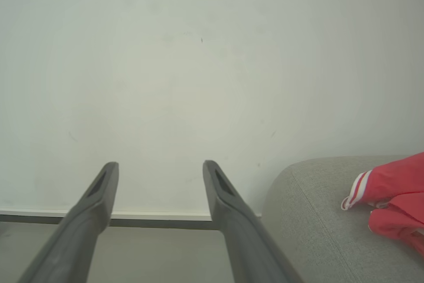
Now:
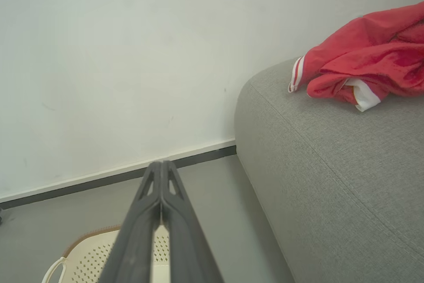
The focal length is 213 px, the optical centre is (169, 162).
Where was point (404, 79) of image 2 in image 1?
out of view
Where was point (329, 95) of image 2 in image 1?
[394, 236]
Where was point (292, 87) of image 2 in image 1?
[347, 206]
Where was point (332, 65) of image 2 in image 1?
[403, 203]
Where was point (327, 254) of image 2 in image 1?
out of view
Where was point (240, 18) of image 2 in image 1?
[292, 101]
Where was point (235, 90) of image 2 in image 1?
[270, 168]
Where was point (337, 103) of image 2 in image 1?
[401, 247]
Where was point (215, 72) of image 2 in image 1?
[253, 146]
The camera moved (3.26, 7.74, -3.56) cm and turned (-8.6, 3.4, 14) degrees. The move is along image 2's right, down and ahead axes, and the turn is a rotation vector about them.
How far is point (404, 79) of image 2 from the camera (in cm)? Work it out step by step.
Match in image 1: out of view, so can't triangulate
Depth ~ 21.9 cm
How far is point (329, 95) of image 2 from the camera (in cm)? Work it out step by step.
Match in image 1: (394, 236)
Lens distortion: too large to triangulate
Depth ~ 28.7 cm
